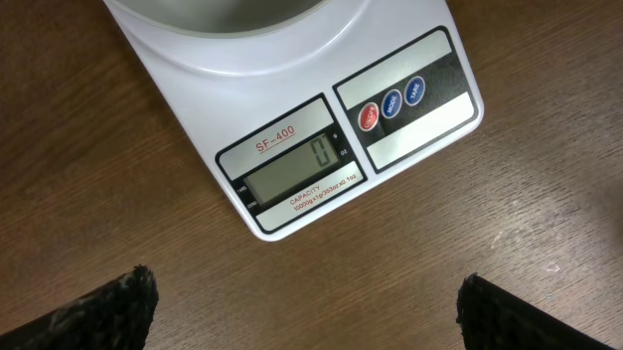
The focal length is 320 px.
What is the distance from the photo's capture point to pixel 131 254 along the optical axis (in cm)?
20.3

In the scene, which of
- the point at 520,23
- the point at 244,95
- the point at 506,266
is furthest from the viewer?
the point at 506,266

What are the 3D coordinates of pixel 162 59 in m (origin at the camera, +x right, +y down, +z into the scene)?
(-0.073, -0.057, 0.158)

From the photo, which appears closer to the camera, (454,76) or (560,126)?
(454,76)

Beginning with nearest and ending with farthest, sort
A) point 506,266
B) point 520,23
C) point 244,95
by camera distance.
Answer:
point 244,95 → point 520,23 → point 506,266

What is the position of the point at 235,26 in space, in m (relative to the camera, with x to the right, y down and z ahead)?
(-0.041, -0.082, 0.177)

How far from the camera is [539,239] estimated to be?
0.21 m

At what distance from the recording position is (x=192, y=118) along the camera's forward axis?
0.550 feet

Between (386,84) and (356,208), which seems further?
(356,208)

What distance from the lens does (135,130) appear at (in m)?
0.19

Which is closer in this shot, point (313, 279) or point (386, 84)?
point (386, 84)

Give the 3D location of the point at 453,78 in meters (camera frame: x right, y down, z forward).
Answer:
(0.078, -0.053, 0.176)

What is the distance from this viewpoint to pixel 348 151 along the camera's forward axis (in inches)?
7.14

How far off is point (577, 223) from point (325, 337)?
18.7 centimetres

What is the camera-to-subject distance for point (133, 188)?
0.20 m

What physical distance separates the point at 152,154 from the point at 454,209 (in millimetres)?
193

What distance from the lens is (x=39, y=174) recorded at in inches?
7.61

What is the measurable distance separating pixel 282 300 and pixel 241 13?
0.578ft

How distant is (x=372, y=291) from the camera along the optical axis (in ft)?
0.70

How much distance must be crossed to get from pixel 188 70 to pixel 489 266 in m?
0.22

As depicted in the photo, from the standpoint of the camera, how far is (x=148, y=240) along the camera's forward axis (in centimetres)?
20.2

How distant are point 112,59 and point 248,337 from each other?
0.631 ft

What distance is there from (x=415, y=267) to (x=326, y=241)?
0.207 feet
